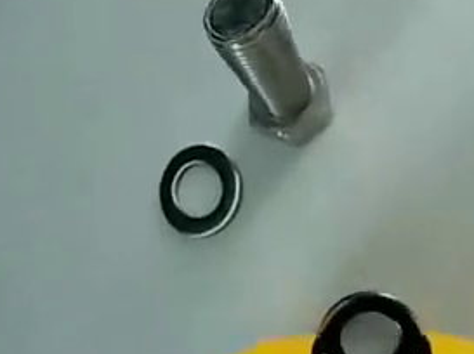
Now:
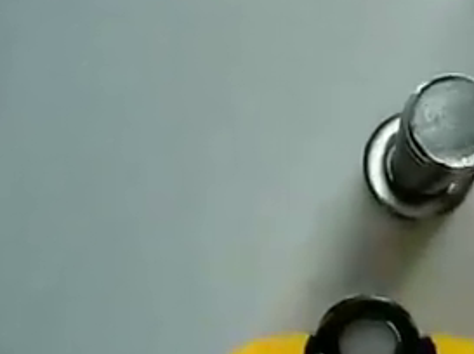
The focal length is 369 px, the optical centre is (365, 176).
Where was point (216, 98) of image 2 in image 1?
[158, 41]
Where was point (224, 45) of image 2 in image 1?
[174, 1]
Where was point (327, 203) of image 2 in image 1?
[224, 130]
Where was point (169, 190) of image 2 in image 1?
[109, 114]
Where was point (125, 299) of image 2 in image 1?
[60, 207]
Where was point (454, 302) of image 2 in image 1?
[324, 235]
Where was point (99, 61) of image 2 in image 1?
[79, 11]
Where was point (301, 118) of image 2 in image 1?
[218, 60]
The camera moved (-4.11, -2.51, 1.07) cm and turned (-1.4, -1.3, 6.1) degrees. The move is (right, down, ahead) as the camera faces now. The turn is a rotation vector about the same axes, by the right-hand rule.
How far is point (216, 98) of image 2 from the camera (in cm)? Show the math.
In image 1: (158, 41)
Lens distortion: too large to triangulate
Estimated depth ≈ 13.4 cm
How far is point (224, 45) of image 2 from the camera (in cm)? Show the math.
In image 1: (174, 1)
Lens distortion: too large to triangulate
Estimated depth ≈ 13.7 cm
